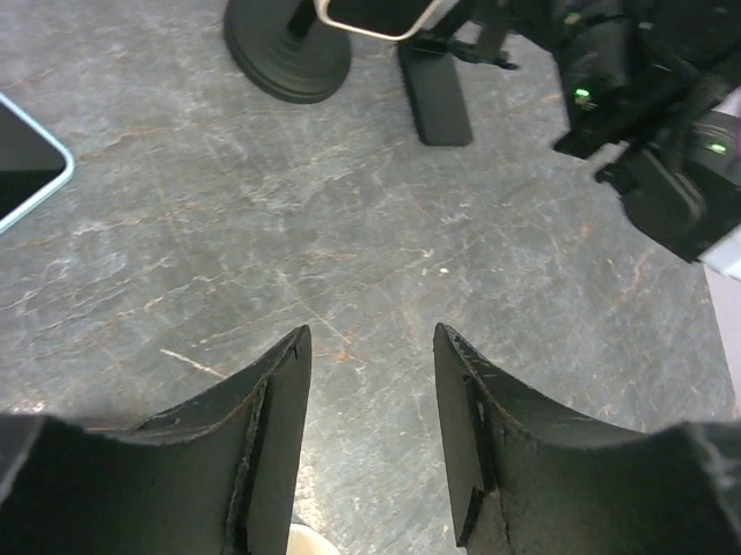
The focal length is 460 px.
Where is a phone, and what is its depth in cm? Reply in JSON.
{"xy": [391, 20], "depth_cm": 29.6}
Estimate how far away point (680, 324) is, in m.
0.634
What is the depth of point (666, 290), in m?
0.630
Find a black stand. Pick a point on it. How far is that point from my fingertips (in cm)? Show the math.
Where the fingertips would meet: pixel (372, 335), depth: about 14.9 cm
Black stand: pixel (292, 54), depth: about 37.5 cm
Ahead = object depth - fingertip depth = 37.5 - 14.9 = 22.6 cm
Right of the fingertips: about -6.9 cm
Down from the fingertips: about -20.5 cm
Distance = sqrt(ahead^2 + right^2 + down^2) = sqrt(22.6^2 + (-6.9)^2 + (-20.5)^2) = 31.3 cm
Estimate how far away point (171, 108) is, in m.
0.338
